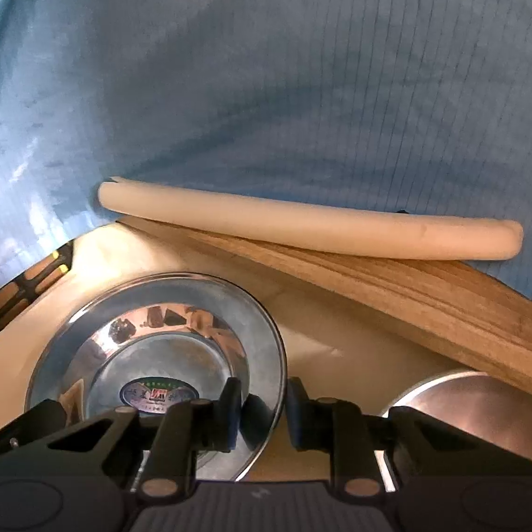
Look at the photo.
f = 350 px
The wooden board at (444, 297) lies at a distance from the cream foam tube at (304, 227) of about 0.067 metres.
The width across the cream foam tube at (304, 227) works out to 0.020 metres.
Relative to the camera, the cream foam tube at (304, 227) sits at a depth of 0.145 metres.
